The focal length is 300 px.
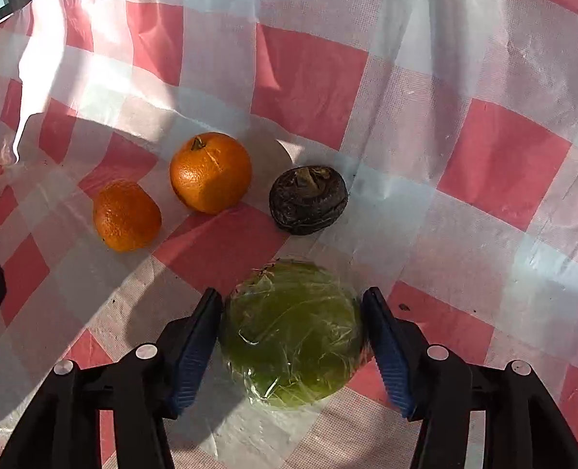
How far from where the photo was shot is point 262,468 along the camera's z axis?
88mm

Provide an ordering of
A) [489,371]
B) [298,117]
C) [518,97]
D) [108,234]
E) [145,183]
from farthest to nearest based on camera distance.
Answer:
[145,183], [298,117], [108,234], [518,97], [489,371]

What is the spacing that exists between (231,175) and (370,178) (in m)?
0.071

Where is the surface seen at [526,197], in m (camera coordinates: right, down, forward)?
(0.116, -0.017, 0.111)

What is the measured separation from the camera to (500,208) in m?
0.123

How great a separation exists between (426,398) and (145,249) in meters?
0.148

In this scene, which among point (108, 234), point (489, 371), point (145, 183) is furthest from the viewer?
point (145, 183)

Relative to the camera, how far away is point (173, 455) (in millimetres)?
90

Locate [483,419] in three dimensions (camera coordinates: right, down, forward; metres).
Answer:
(0.083, 0.081, 0.089)

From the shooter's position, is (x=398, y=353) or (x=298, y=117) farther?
(x=298, y=117)

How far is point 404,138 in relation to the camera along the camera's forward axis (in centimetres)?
12.7

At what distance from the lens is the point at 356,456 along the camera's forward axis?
0.089 metres

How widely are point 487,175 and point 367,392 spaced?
11.2cm

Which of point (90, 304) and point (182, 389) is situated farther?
point (90, 304)

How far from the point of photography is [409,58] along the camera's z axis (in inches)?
3.93

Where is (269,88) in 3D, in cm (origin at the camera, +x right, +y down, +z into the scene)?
(-1.0, -7.5, 14.1)

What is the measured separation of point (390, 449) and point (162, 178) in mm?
197

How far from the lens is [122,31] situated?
151mm

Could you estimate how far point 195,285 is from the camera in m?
0.137

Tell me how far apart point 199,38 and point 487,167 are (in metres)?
0.165

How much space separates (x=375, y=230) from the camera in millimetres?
148

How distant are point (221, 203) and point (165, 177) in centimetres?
6.3

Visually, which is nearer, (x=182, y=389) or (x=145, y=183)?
(x=182, y=389)
